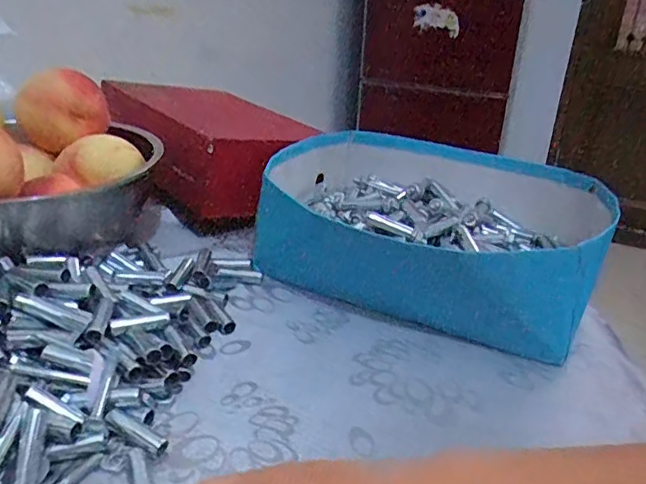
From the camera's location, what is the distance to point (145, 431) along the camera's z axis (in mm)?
332

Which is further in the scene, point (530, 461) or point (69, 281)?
point (69, 281)

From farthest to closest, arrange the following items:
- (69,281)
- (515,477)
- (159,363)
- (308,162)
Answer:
1. (308,162)
2. (69,281)
3. (159,363)
4. (515,477)

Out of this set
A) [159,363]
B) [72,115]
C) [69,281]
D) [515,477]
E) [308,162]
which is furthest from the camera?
[308,162]

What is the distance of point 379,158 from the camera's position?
0.630 meters

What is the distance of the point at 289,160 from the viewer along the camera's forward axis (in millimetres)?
553

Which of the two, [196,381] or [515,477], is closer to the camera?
[515,477]

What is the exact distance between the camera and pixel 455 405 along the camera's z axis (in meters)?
0.376

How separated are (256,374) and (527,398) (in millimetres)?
189

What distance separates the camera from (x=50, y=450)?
314mm

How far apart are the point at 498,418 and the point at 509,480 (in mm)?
138

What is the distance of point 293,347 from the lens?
0.427 meters

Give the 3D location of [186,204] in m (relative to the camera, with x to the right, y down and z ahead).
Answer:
(-0.150, -0.041, 0.630)

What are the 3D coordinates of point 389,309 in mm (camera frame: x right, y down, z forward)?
(55, 56, 460)

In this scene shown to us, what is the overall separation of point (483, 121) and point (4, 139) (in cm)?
61.7

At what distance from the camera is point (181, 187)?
0.622 m

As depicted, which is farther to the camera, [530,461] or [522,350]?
[522,350]

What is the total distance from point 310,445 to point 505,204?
37.8 centimetres

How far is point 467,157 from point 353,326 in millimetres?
254

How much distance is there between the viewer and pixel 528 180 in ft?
1.853

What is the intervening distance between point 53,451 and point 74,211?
0.216 metres

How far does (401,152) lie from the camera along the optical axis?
0.614 metres

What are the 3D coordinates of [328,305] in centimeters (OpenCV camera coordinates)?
(0.5, 5.4, 47.9)
